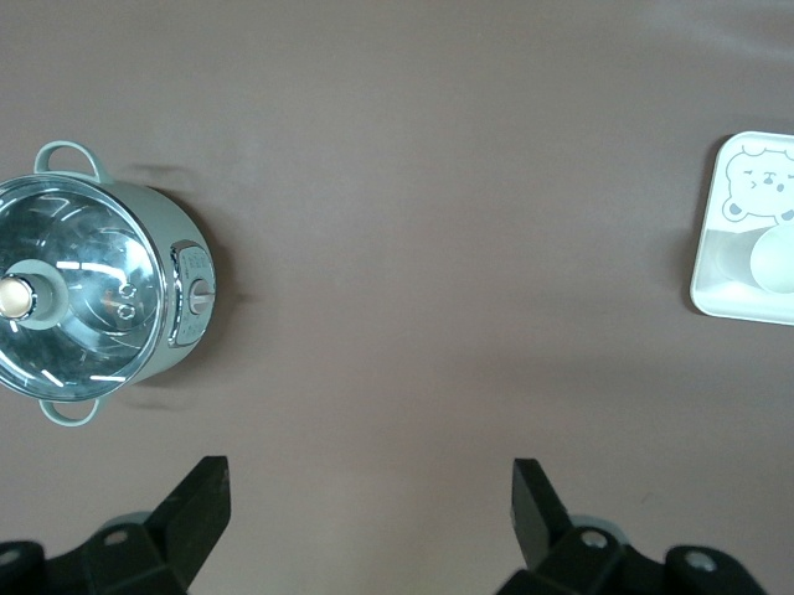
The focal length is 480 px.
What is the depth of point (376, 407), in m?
0.638
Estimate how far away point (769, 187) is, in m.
0.575
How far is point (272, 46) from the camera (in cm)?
58.6
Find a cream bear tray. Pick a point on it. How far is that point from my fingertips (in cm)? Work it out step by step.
Where the fingertips would meet: at (370, 484), depth ≈ 16.4 cm
Cream bear tray: at (742, 279), depth ≈ 54.6 cm
Forward = object depth - fingertip depth = 54.6 - 16.4 = 38.2 cm
Right of the fingertips ≈ 40.2 cm
Down from the fingertips ≈ -8.9 cm
Distance = √(forward² + right² + down²) = √(38.2² + 40.2² + (-8.9)²) = 56.2 cm
